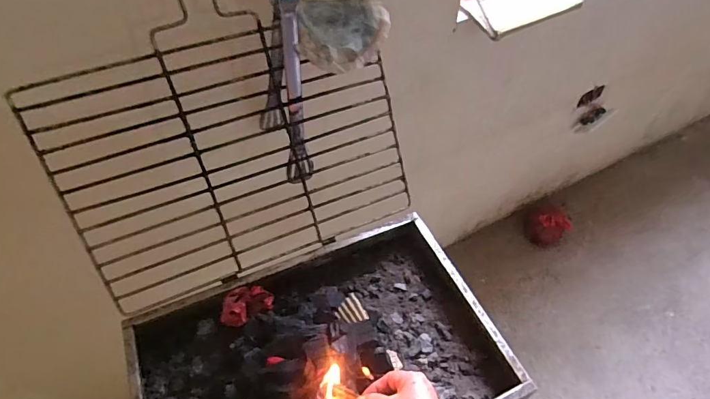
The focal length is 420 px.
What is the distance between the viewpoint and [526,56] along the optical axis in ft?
3.482

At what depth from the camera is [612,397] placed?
1.305 meters

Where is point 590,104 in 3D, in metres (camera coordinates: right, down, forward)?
(0.759, -0.305, 1.387)

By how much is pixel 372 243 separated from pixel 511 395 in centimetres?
30.4

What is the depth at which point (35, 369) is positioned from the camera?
1181 mm

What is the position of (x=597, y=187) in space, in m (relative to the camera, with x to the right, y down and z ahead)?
(1.030, -0.047, 1.823)

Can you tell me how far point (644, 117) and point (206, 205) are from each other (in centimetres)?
191.1

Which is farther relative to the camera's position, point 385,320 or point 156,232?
point 385,320

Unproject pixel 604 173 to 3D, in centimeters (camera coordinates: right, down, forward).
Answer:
(109.3, -11.2, 187.8)

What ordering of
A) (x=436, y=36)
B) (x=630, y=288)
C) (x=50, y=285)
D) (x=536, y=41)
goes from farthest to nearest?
(x=630, y=288), (x=50, y=285), (x=536, y=41), (x=436, y=36)

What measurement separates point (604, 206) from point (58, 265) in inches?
78.60

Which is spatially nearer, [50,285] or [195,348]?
[195,348]

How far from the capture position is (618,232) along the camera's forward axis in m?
1.723

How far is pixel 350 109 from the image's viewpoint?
2.078 feet

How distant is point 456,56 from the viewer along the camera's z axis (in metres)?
0.895

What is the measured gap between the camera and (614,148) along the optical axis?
71.41 inches

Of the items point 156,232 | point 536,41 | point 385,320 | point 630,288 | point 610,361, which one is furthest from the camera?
point 630,288

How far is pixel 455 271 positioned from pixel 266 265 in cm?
28.2

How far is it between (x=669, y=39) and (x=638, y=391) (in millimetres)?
1200

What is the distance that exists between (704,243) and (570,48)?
1173 millimetres

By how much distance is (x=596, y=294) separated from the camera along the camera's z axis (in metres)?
1.534

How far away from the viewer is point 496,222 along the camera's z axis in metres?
1.667

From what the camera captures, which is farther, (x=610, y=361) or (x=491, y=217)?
(x=491, y=217)
